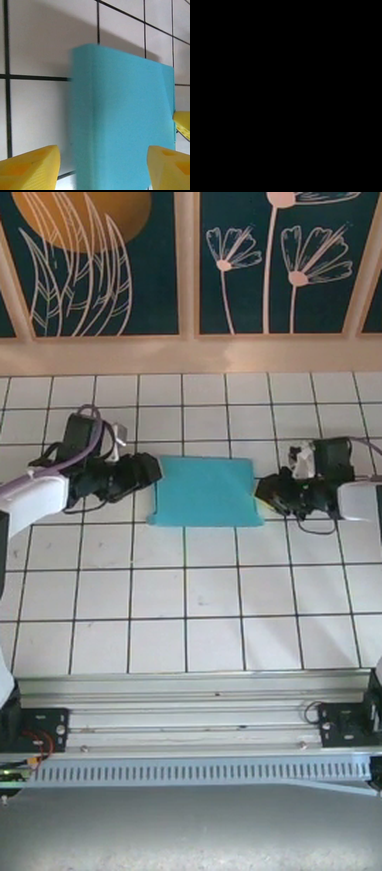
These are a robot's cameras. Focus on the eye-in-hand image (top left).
Input: Does pixel (52,153) lie farther from the camera than pixel (45,51)?
Output: no
Input: Could you estimate how far the box seen at (121,119) is from the camera?
Output: 6.3 in
Input: Need depth of pixel (175,47) from the camera.
Output: 12.8 in
Input: How much larger is the depth of pixel (174,24) than that of pixel (175,174)?
Output: 10.4 in
Input: What's the distance to pixel (185,166) from the camera position?
Output: 2.7 in
